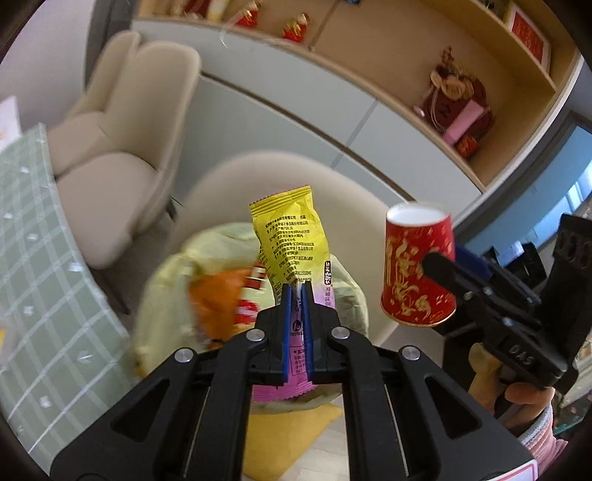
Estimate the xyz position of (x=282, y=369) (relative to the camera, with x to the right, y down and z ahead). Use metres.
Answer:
(-0.004, 0.043, 0.064)

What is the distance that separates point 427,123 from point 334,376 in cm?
84.0

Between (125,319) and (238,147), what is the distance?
0.874 meters

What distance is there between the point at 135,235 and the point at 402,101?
1.029 meters

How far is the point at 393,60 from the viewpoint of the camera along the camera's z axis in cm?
58.1

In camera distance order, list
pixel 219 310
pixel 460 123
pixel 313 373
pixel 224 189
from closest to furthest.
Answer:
pixel 313 373 < pixel 219 310 < pixel 224 189 < pixel 460 123

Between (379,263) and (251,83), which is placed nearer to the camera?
(379,263)

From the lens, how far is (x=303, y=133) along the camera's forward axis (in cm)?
64.4

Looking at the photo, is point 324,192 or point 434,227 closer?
point 434,227

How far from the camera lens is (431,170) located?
54.6cm

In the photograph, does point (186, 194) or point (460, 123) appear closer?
point (460, 123)

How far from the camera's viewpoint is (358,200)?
11.15 inches

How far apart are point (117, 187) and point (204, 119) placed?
0.415 meters

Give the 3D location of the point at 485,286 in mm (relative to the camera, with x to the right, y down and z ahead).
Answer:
(116, 30, 98)

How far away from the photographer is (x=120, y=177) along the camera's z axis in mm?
627

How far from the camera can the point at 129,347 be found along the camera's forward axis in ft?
0.604

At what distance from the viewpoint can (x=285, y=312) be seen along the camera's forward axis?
9.2cm

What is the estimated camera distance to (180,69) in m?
0.470

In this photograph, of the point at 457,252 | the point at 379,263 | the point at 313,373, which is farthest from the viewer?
the point at 379,263

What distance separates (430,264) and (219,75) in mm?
822

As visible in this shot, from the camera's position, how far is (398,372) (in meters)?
0.060

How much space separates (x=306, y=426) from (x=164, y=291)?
0.392 m

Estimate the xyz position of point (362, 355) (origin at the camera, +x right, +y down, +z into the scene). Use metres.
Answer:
(0.023, 0.039, 0.066)
